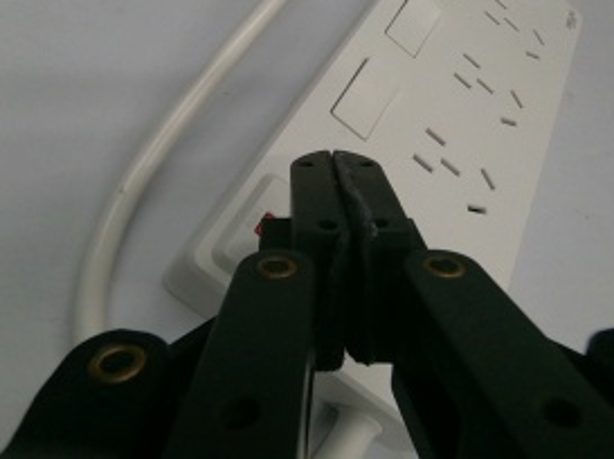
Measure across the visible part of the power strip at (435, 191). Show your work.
Physical span ~ 8.5 cm
Edges: (306, 93), (516, 253)
Span in the image = sqrt((516 - 306)**2 + (253 - 93)**2) = 264 px
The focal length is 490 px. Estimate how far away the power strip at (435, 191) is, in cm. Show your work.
Distance from the camera = focal length * physical span / span in the image = 490 * 8.5 / 264 = 15.8 cm
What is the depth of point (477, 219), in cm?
15.6
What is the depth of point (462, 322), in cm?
6.2
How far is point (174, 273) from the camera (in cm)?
12.6
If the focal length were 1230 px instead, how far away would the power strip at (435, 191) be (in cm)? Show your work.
Distance from the camera = focal length * physical span / span in the image = 1230 * 8.5 / 264 = 39.6 cm
